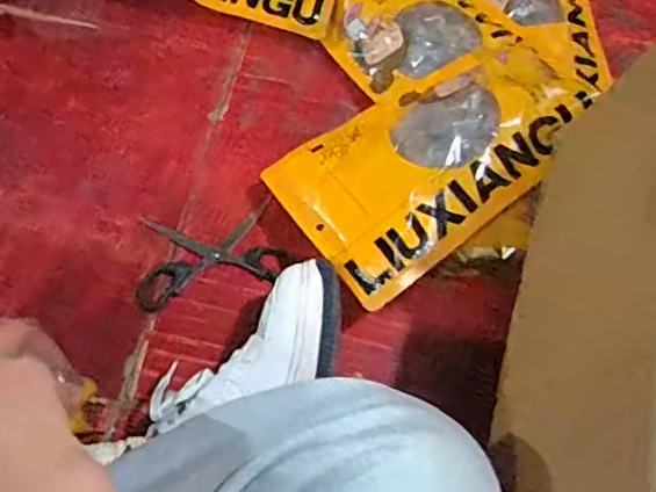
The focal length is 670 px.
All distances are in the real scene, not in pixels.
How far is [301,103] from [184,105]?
0.12 meters

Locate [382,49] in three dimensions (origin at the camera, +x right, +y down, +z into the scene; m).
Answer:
(0.054, -0.195, 0.668)

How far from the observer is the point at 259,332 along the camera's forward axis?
1.623ft

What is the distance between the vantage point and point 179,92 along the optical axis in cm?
69.5

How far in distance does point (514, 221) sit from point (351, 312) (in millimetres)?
157

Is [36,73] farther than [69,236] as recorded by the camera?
Yes

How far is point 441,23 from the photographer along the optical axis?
657 millimetres

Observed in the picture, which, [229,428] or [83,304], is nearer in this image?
[229,428]

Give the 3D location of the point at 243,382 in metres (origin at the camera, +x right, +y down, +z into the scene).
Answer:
(-0.059, 0.095, 0.470)

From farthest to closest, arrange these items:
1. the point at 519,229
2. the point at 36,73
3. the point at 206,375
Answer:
1. the point at 36,73
2. the point at 519,229
3. the point at 206,375

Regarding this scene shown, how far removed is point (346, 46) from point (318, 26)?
0.04 m

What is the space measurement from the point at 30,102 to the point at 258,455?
494mm

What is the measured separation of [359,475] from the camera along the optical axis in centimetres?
33.1

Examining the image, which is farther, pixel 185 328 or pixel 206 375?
pixel 185 328

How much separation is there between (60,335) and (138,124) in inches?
8.89

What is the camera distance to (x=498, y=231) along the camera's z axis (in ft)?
1.85

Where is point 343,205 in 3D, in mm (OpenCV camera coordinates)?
(13, -34, 565)

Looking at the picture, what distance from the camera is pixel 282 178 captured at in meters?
0.60

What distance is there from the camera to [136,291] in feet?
1.94

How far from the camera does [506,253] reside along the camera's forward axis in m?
0.56

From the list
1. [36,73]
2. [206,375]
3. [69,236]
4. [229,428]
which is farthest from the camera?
[36,73]

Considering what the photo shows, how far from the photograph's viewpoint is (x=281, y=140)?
2.192 feet

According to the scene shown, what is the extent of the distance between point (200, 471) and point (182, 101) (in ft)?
1.40
